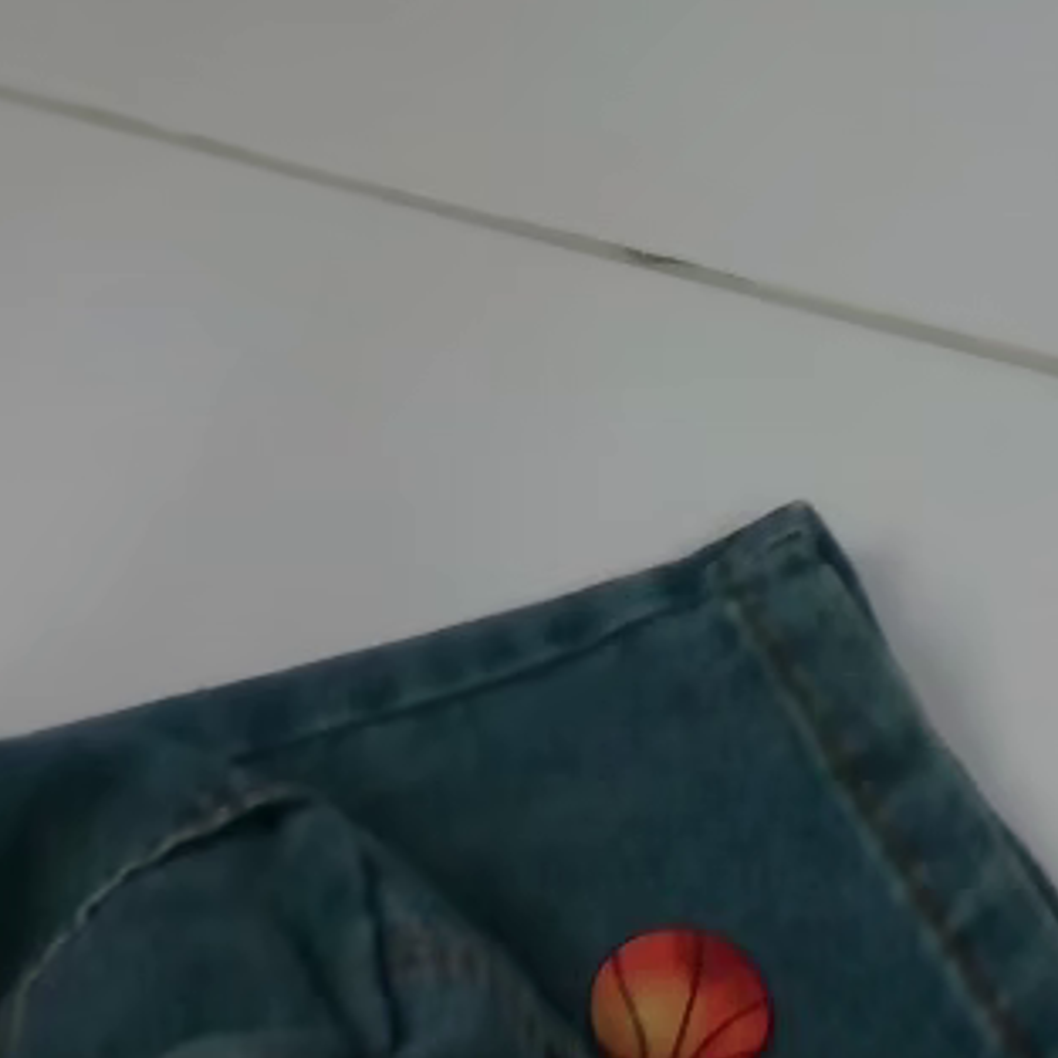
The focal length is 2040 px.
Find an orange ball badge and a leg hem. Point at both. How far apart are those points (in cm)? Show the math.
Orange ball badge: at (681, 1012), depth ≈ 30.7 cm
Leg hem: at (954, 860), depth ≈ 31.7 cm
Gap in the image plane ≈ 4.7 cm
Depth gap = 31.7 - 30.7 = 1.0 cm
Straight-line distance = √(gap in the image plane² + depth gap²) = √(4.7² + 1.0²) = 4.8 cm
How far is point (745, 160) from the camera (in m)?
0.45
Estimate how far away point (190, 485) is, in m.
0.40
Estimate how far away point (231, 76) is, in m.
0.49
